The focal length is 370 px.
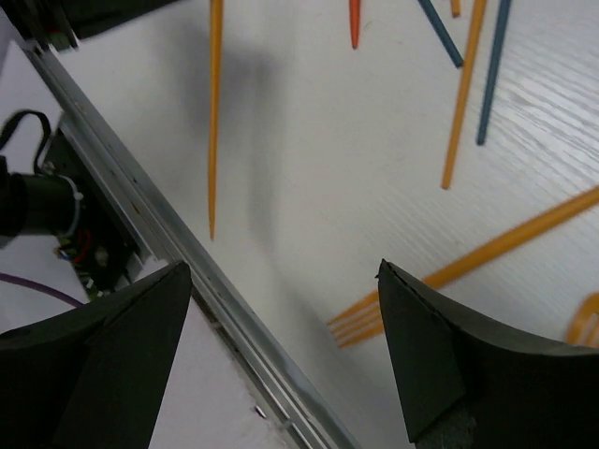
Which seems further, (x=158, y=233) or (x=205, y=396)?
(x=158, y=233)

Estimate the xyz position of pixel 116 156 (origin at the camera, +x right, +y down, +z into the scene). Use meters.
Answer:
(-0.190, -0.076, 0.378)

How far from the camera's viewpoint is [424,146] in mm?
209

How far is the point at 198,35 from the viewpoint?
312 millimetres

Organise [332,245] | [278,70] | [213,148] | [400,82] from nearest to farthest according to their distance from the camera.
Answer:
1. [400,82]
2. [332,245]
3. [278,70]
4. [213,148]

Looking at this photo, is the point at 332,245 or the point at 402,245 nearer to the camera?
the point at 402,245

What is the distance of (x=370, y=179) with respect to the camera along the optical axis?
0.23 m

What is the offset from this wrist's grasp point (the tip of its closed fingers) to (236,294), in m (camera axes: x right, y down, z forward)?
(-0.043, 0.033, 0.137)

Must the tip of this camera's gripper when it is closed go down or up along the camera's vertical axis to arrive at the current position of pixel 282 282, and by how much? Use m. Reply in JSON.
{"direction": "down", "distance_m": 0.021}

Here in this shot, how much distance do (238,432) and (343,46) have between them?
28.8 cm

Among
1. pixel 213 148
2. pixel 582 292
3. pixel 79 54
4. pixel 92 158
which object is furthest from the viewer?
pixel 79 54

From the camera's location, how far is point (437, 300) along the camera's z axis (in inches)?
3.99

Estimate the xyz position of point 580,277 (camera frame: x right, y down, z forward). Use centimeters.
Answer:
(13.1, 2.2, 16.9)

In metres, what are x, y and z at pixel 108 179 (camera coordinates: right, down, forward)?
(-0.199, -0.053, 0.379)

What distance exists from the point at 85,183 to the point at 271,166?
0.23m

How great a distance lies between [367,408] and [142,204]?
0.27m

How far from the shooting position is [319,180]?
0.25 metres

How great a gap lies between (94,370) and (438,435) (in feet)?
0.26

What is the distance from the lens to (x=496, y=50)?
0.617ft

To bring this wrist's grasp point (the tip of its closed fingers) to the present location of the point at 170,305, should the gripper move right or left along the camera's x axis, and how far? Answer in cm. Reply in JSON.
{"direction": "left", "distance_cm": 3.8}

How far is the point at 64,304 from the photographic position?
16.77 inches

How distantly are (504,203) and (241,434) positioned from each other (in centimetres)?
24.3

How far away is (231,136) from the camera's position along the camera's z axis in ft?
0.95

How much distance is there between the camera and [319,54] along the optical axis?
247 mm

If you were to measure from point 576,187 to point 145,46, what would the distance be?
371mm

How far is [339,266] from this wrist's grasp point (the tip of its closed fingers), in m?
0.09

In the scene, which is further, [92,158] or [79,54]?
[79,54]
